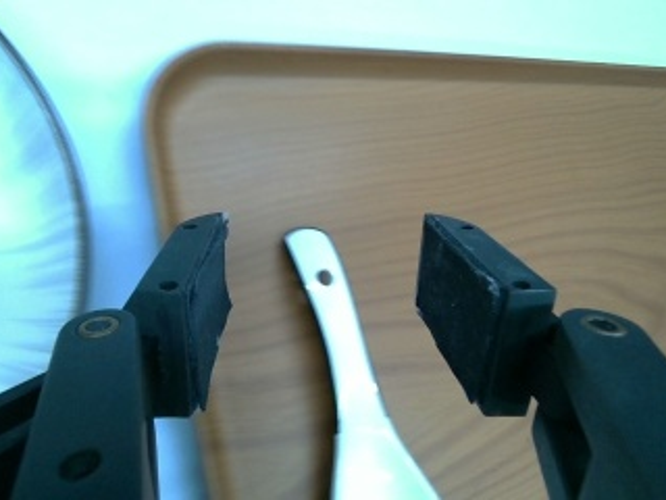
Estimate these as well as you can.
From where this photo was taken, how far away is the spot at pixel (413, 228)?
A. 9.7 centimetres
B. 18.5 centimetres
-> B. 18.5 centimetres
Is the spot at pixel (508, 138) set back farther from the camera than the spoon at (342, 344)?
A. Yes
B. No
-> A. Yes
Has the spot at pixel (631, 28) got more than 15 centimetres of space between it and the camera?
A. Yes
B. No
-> A. Yes
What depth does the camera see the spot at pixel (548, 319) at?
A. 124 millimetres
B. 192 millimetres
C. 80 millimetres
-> C. 80 millimetres
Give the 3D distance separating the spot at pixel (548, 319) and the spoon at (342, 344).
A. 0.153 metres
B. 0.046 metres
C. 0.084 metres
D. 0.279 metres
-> C. 0.084 metres
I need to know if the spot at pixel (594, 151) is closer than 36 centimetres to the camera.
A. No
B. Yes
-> B. Yes
